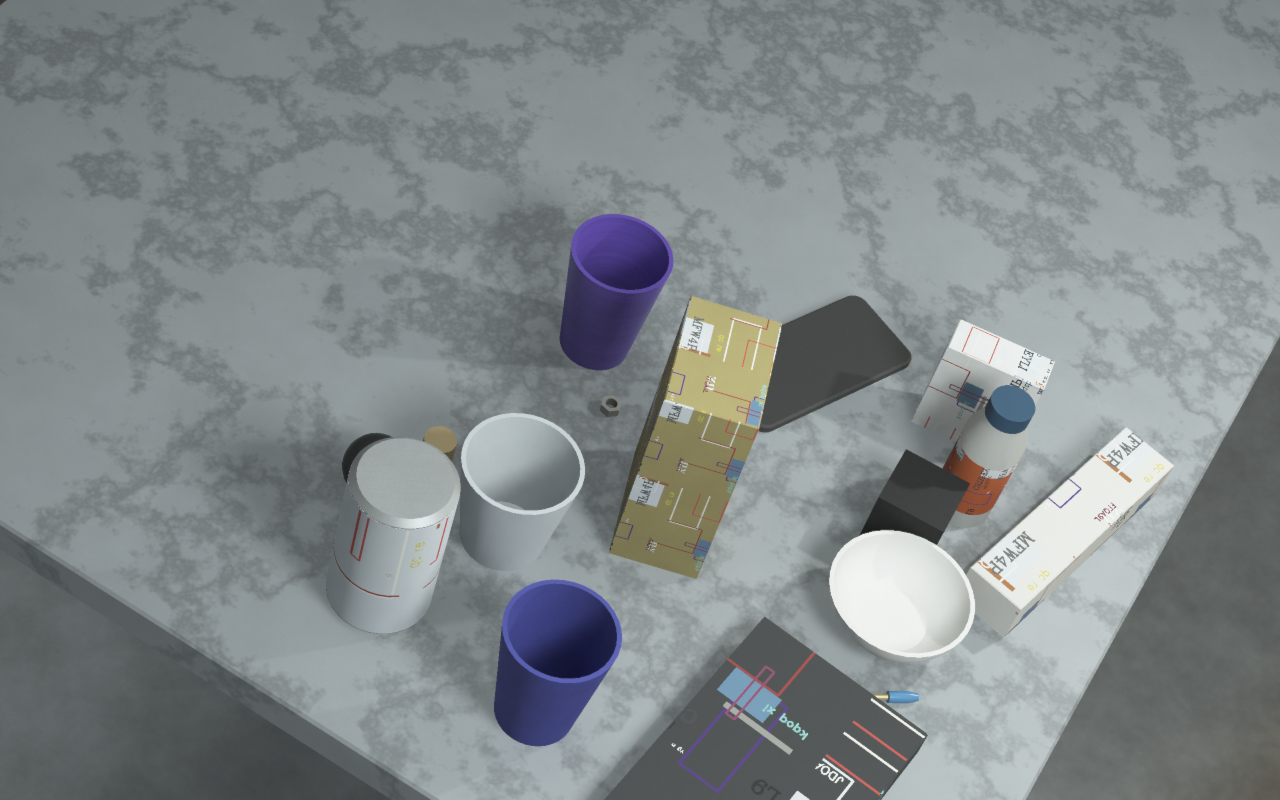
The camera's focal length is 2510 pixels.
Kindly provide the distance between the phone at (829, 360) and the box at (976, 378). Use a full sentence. A straight line from the phone at (829, 360) to the box at (976, 378) would be 0.4 feet long.
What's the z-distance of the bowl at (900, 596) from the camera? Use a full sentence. The range from the camera to the bowl at (900, 596) is 5.4 feet.
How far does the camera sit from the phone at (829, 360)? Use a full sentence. In this image, the depth of the phone at (829, 360) is roughly 5.7 feet.
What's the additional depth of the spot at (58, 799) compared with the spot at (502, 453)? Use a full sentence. The distance from the camera to the spot at (58, 799) exceeds that to the spot at (502, 453) by 2.2 feet.
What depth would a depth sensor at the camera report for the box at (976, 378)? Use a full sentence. From the viewpoint of this photo, the box at (976, 378) is 5.5 feet away.
